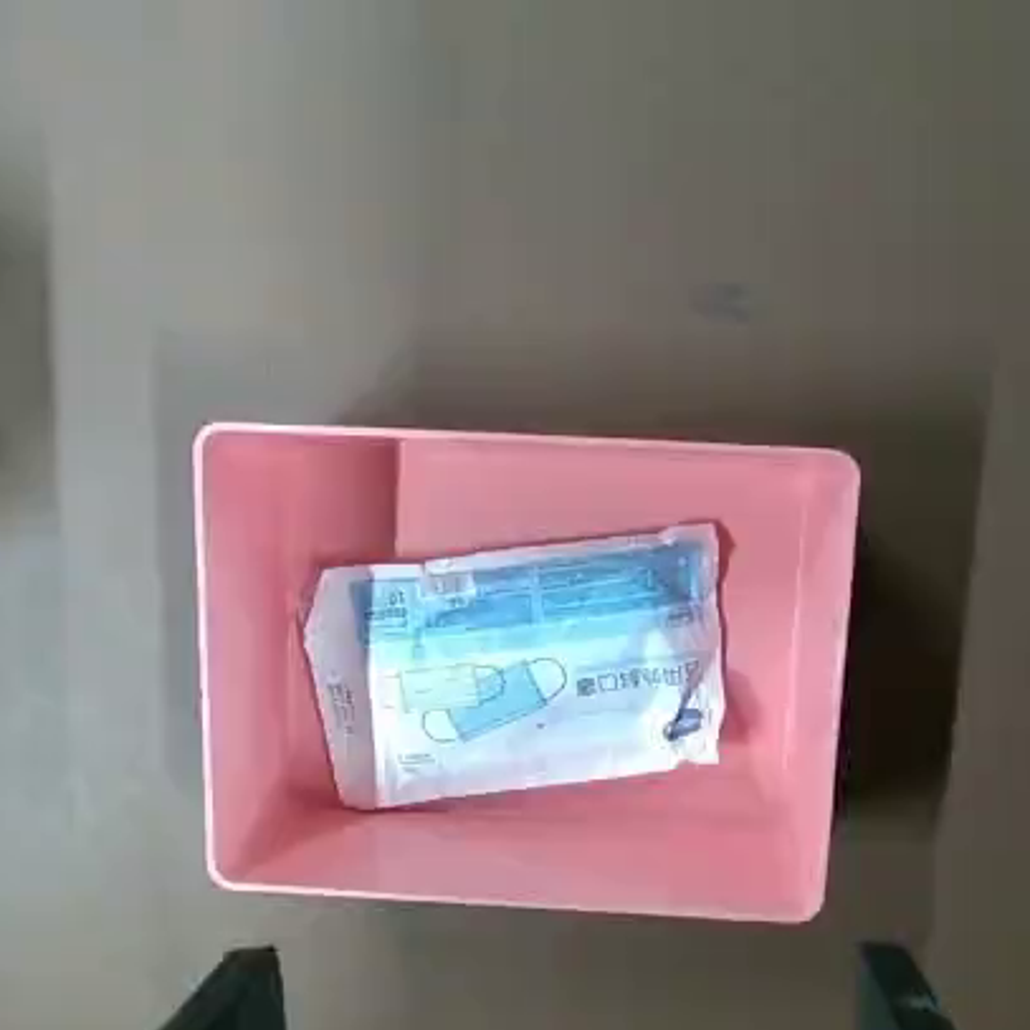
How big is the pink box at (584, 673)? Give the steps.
True span ≈ 32.0 cm
Edges: (200, 654), (842, 687)
Span in pixels = √((842 − 200)² + (687 − 654)²) = 643 px
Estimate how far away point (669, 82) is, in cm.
52.3
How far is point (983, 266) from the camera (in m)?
0.53
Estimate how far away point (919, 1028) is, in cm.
11.6
